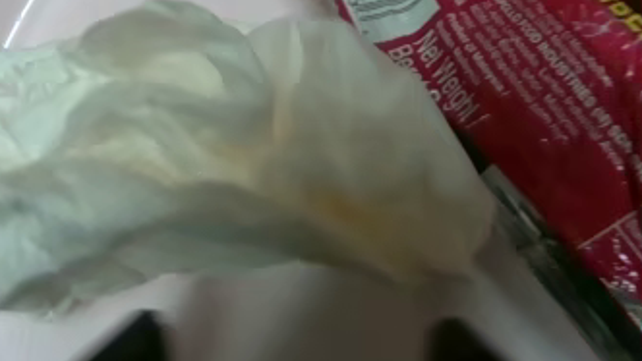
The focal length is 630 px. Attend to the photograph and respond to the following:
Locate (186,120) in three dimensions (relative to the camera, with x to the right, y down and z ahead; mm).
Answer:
(-22, -10, 103)

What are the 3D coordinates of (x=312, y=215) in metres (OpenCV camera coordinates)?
(-0.001, 0.005, 0.101)

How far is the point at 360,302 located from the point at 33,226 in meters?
0.06

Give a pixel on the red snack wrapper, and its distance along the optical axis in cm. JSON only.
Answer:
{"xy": [590, 27], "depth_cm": 9.0}

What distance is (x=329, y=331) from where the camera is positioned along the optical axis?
0.12 metres

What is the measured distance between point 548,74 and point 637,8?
1.5 cm

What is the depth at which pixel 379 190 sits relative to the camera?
0.10 metres

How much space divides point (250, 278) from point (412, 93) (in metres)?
0.05

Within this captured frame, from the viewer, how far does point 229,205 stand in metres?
0.10

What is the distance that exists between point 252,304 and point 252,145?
0.116ft

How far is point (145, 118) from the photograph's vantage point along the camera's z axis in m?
0.10

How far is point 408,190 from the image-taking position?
0.325 feet

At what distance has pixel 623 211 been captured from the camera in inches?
3.36

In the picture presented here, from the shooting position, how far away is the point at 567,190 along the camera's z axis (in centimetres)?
9.0

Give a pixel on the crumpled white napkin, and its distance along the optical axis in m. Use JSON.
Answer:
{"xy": [167, 163], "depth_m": 0.103}

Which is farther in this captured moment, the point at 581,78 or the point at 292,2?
the point at 292,2

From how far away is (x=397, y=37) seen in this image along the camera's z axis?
106 millimetres

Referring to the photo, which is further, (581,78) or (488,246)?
(488,246)
